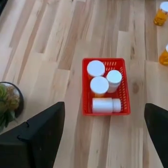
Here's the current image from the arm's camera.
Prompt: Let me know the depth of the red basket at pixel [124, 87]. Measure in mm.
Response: 396 millimetres.

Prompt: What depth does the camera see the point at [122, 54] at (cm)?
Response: 49.2 centimetres, roughly.

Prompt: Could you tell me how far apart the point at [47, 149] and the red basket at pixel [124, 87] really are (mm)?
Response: I get 343 millimetres.

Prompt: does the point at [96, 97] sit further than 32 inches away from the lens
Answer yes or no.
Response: no

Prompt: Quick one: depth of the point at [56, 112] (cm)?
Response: Its depth is about 8.7 centimetres.

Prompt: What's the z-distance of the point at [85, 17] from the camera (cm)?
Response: Approximately 55.1 centimetres.

